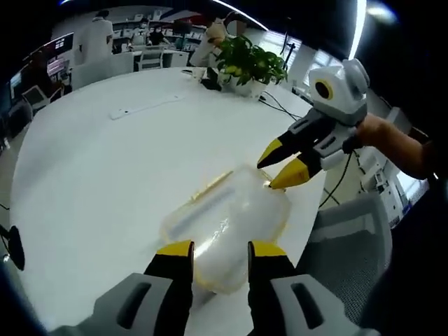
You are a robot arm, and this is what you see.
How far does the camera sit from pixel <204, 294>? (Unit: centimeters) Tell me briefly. Approximately 15.3 centimetres.
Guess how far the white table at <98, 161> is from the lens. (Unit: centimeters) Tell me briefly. About 23.3 centimetres.
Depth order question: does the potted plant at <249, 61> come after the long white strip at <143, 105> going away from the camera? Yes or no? yes
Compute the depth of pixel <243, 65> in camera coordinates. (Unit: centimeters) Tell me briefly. That's 55.9 centimetres.
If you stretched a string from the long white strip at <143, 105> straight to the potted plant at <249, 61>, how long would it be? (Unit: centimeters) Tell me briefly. About 50.4 centimetres.
